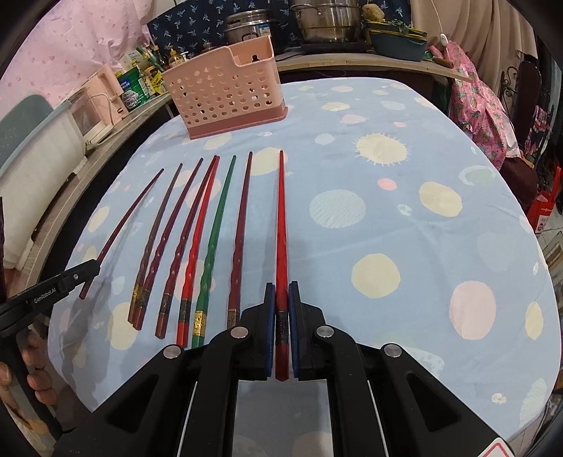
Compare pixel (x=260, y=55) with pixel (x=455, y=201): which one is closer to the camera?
Pixel (x=455, y=201)
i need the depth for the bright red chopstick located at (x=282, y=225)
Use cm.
Approximately 17.6 cm
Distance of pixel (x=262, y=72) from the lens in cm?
Approximately 25.0 cm
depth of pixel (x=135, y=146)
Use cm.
Approximately 44.8 cm
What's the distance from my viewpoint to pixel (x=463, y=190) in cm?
Approximately 16.3 cm
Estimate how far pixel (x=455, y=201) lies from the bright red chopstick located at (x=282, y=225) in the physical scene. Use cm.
Approximately 16.8 cm
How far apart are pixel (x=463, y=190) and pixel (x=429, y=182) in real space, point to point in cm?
Approximately 4.1 cm
